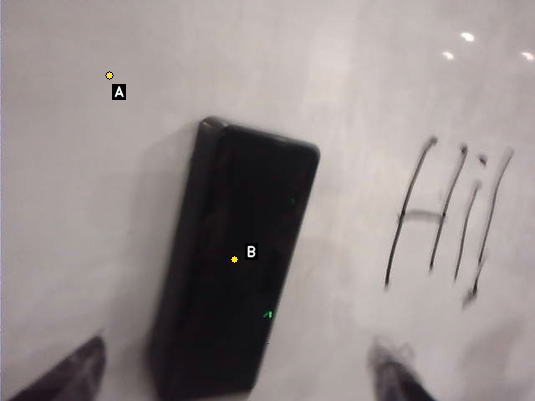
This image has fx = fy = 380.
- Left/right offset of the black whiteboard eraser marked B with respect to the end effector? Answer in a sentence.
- The TCP must translate sideways to align with the black whiteboard eraser marked B, by 0.7cm to the left.
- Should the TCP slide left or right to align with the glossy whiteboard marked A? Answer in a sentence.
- The glossy whiteboard marked A is positioned to the gripper's left.
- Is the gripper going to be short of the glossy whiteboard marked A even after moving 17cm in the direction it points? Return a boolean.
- false
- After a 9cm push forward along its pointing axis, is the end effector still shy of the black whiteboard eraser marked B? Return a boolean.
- false
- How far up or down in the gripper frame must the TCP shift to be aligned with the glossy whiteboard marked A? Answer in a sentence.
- The vertical component of the glossy whiteboard marked A's offset from the gripper axis, in the wrist image, is 5.3cm up.
